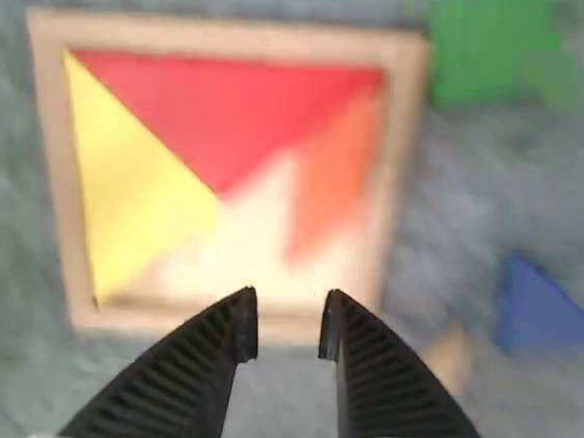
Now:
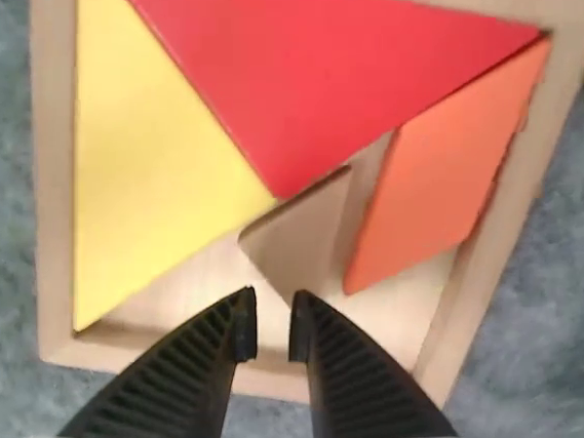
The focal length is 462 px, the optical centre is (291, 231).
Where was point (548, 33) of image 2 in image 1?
[387, 74]
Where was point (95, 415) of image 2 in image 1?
on the gripper
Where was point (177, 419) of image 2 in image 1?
on the gripper
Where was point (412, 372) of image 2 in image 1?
hidden
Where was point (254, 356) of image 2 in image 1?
on the gripper
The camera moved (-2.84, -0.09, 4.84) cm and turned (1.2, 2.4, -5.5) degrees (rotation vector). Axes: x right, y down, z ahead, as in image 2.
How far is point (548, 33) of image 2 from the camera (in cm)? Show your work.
Match in image 1: (387, 74)
Lens distortion: small
Corrected for the turn = (387, 74) rotated by (-1.2, -2.4, 5.5) degrees = (380, 95)
Disparity in x = 380 - 548 = -168 px
Pixels from centre = 380 - 291 = 89 px
Depth = (focal length * move right - pixels from centre * move ahead) / disparity = (462 * (-2.84) - 89 * 4.84) / (-168) = (-1312.08 - 430.76) / (-168) = -1742.84 / (-168) = 10.4 cm
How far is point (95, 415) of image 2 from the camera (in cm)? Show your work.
Match in image 1: it moves with the camera, so can't triangulate
Depth ≈ 8.1 cm
